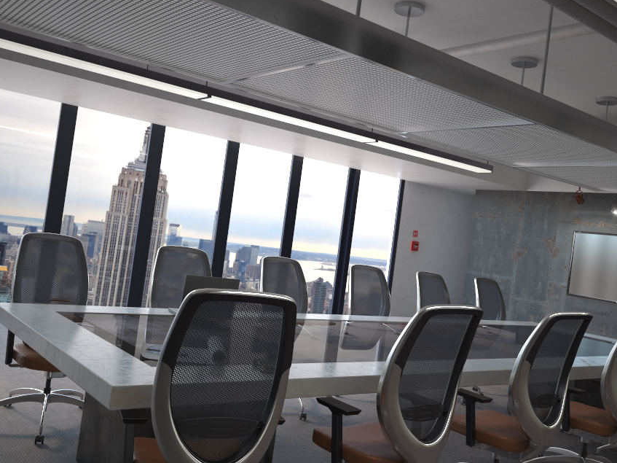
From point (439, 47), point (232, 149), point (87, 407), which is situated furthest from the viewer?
point (232, 149)

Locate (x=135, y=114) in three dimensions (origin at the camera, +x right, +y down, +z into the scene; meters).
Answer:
(-2.04, -1.39, 7.64)

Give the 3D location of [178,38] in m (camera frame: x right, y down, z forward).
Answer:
(-0.68, -1.02, 3.39)

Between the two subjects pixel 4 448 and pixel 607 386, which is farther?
pixel 607 386

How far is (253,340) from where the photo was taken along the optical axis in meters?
2.33

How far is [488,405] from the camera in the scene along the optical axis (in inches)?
243

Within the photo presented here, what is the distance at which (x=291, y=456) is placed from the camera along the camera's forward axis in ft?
13.3

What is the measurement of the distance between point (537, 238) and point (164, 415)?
8787 millimetres

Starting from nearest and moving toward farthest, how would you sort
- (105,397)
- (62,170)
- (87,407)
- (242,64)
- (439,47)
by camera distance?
(105,397) < (87,407) < (242,64) < (439,47) < (62,170)

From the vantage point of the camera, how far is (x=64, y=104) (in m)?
7.75

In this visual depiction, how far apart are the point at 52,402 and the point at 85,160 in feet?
14.6

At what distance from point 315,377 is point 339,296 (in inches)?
302

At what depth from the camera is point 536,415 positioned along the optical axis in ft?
11.4

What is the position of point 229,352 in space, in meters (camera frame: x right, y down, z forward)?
(-0.28, 0.43, 2.32)

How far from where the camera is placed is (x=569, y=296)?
9478 millimetres

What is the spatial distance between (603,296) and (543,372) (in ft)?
20.1

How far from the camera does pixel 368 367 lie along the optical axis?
3.30m

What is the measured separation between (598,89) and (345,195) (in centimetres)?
452

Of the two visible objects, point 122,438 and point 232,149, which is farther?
point 232,149

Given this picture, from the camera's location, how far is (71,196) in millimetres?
7904

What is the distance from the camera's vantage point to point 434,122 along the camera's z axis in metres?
4.70

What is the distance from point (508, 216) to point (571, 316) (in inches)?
294

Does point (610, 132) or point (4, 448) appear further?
point (610, 132)
